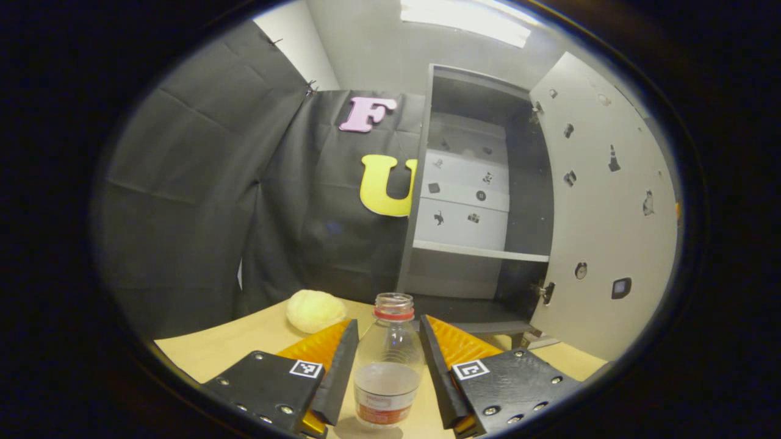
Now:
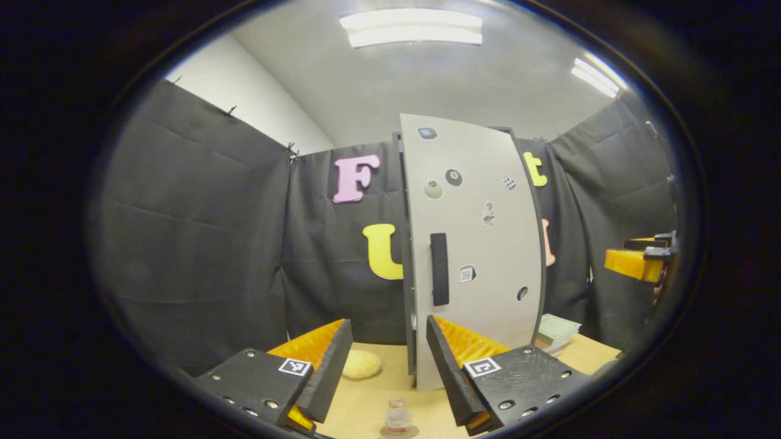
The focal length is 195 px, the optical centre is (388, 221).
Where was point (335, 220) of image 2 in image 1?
[336, 144]
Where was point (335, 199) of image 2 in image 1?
[342, 126]
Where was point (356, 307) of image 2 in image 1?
[328, 239]
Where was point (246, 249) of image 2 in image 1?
[232, 152]
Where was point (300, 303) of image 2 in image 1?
[266, 227]
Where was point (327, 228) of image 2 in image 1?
[325, 151]
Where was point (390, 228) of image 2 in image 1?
[393, 161]
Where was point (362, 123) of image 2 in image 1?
[384, 87]
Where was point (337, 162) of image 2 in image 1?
[354, 98]
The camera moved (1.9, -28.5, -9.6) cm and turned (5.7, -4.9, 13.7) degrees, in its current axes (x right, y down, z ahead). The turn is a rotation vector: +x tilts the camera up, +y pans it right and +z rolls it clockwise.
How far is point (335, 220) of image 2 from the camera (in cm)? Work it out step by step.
In image 1: (336, 144)
Lens distortion: too large to triangulate
Estimated depth ~ 108.2 cm
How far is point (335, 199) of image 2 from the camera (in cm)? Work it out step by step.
In image 1: (342, 126)
Lens distortion: too large to triangulate
Estimated depth ~ 112.1 cm
